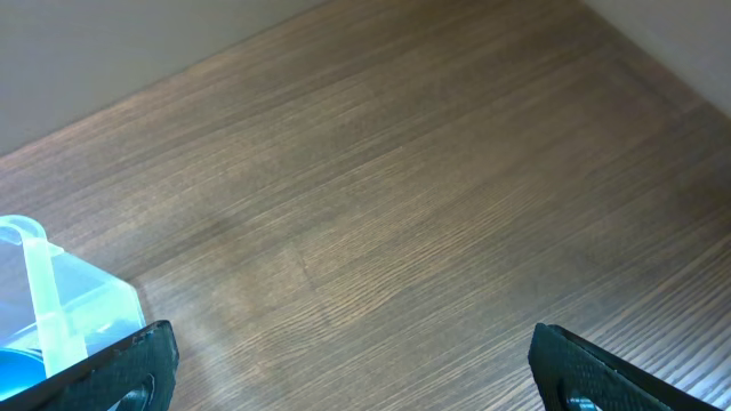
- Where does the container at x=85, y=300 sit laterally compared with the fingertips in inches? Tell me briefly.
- Best guess: 8.8 inches left.
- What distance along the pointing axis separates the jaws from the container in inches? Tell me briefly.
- It's 6.3 inches.
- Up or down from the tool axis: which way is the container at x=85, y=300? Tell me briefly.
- It's down in the gripper's frame.
